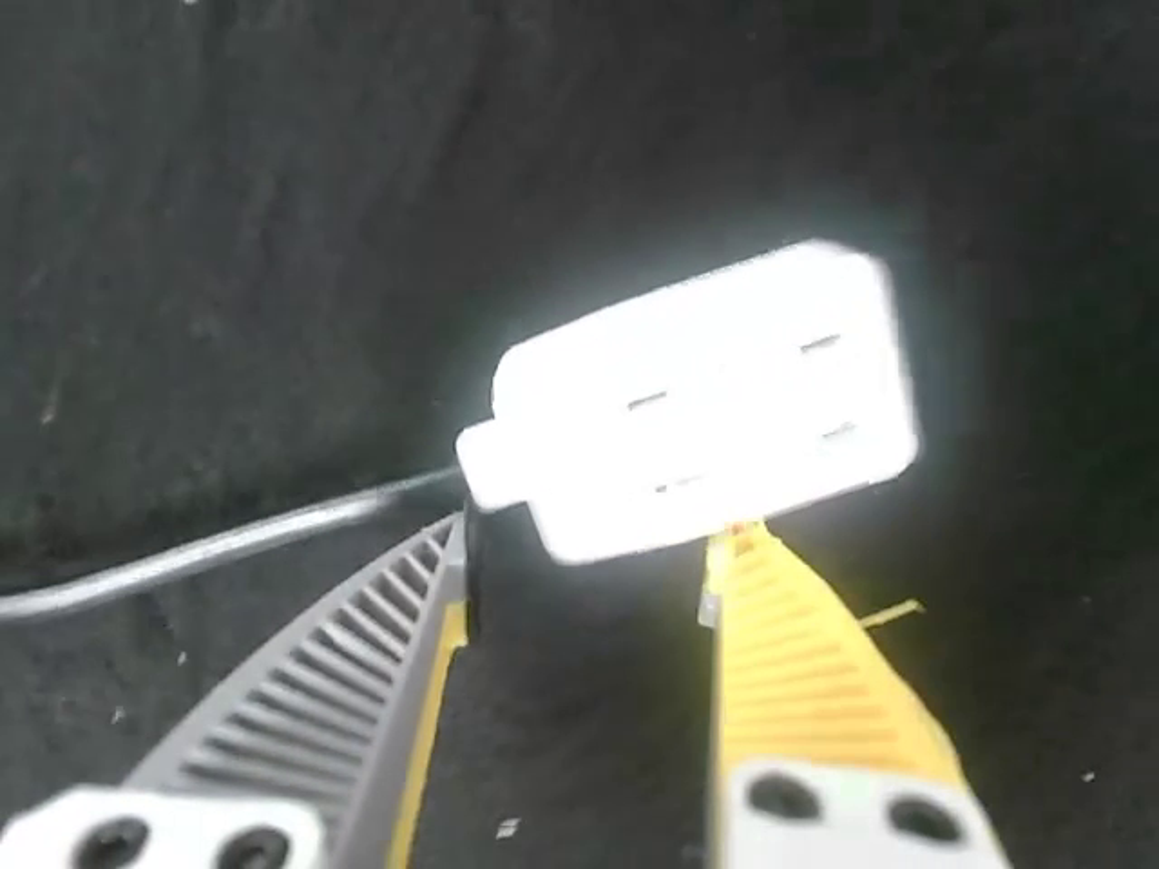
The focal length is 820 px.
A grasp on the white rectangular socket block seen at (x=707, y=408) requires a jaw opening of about 0.032 metres.
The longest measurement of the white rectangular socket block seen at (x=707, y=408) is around 0.058 metres.
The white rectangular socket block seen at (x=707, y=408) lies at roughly 0.102 metres from the camera.
